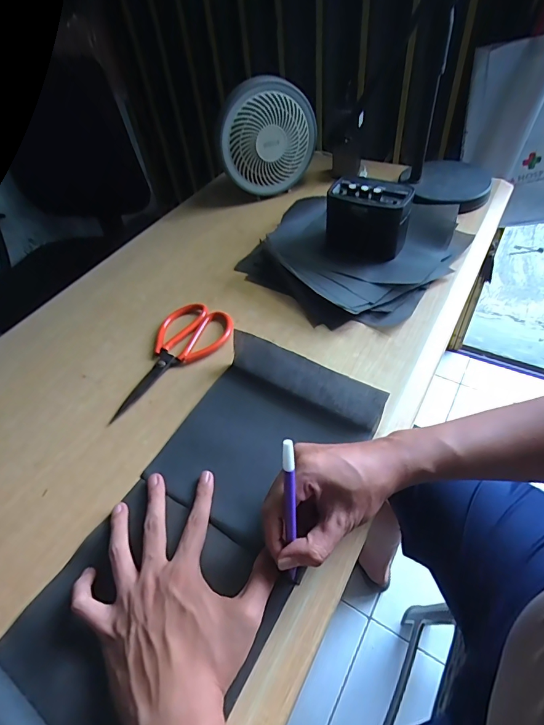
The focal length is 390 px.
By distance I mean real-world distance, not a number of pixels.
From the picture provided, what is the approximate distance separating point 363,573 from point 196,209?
95.5 centimetres

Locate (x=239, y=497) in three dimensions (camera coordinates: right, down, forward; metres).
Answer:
(-0.033, 0.137, 0.398)

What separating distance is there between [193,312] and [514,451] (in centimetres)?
44.4

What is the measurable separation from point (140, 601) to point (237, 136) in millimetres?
721

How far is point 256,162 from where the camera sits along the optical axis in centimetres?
75.6

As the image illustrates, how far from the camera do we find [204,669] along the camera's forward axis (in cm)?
28.1

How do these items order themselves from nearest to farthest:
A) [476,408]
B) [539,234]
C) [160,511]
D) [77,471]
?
[160,511] → [77,471] → [476,408] → [539,234]

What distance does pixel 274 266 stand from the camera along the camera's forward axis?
625mm

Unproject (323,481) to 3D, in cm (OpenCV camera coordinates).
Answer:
(4.3, 10.0, 33.0)

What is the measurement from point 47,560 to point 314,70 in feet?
4.157

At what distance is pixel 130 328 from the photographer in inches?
23.59

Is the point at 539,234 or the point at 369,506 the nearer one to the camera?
the point at 369,506

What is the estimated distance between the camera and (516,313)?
1.638 meters

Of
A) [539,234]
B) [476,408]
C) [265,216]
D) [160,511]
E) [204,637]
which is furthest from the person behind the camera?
[539,234]

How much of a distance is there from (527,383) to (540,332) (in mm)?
308

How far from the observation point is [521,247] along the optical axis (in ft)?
6.761

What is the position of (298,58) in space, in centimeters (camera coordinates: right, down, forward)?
(7.2, -83.9, 108.0)

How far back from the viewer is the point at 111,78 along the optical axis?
4.508ft

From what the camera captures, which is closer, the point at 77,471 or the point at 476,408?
the point at 77,471

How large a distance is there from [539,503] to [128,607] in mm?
508

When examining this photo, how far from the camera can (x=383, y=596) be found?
0.996 m

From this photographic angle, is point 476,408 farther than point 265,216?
Yes

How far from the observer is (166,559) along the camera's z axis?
1.153ft
